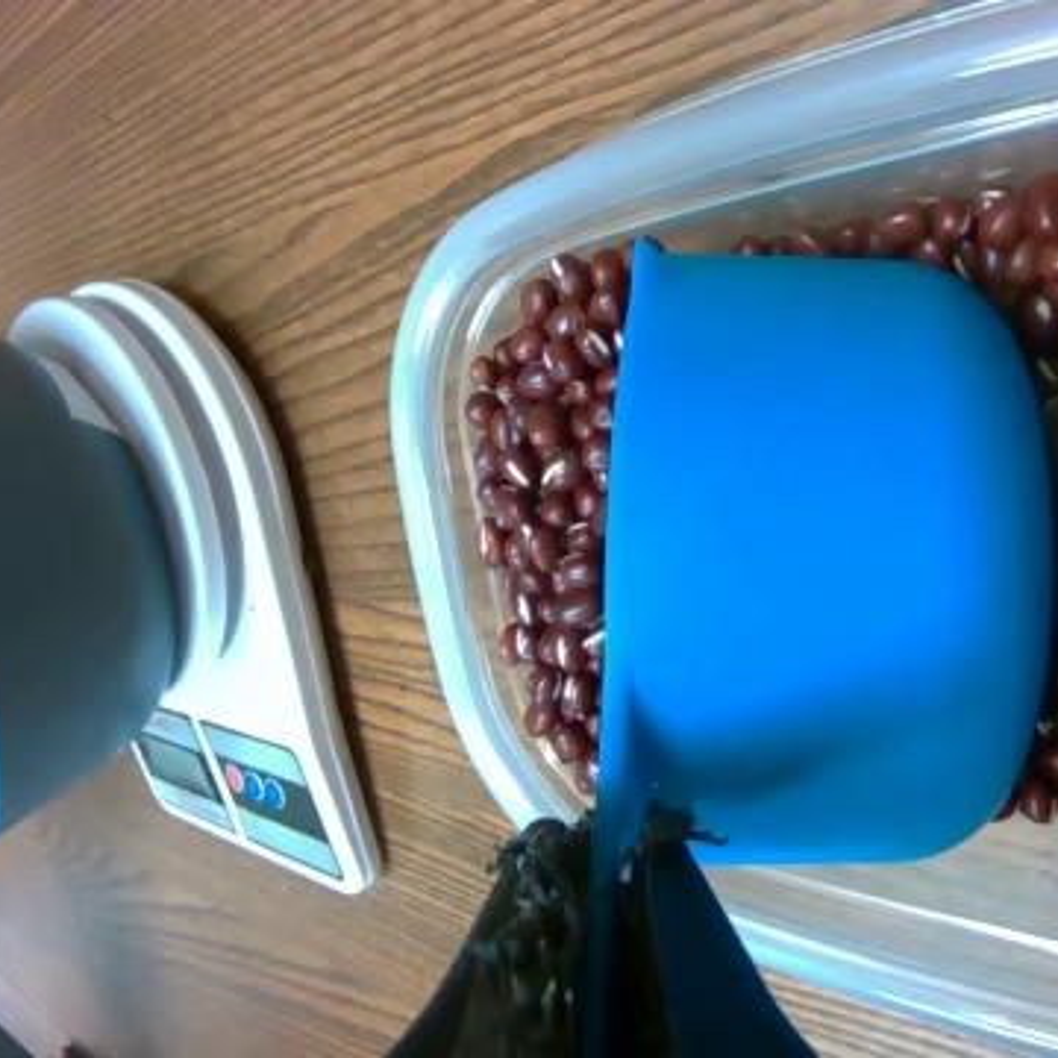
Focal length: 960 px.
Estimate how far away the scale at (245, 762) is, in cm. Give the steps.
True span ≈ 22.0 cm
Edge pixels: (110, 284), (287, 869)
Span in pixels = √((287 − 110)² + (869 − 284)²) = 611 px
Distance = focal length × true span ÷ span in pixels = 960 × 22.0 ÷ 611 = 34.6 cm
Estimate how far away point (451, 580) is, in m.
0.163
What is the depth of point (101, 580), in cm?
26.2
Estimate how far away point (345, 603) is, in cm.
31.7
